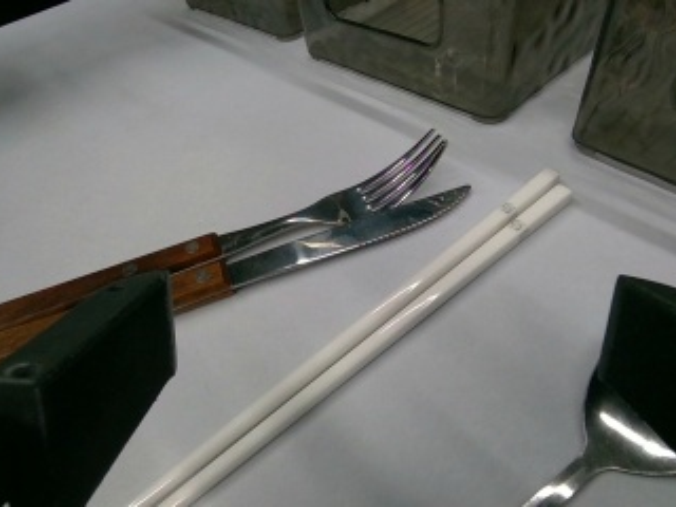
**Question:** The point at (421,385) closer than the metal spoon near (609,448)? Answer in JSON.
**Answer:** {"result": false}

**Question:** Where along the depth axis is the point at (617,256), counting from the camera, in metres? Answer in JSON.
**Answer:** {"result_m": 0.16}

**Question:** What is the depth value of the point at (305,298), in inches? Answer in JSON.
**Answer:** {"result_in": 7}

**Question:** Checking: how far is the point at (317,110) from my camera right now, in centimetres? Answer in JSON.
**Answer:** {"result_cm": 26}

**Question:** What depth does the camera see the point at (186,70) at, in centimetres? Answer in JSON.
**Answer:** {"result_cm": 32}

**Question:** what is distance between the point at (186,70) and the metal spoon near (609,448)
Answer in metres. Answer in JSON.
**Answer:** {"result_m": 0.33}

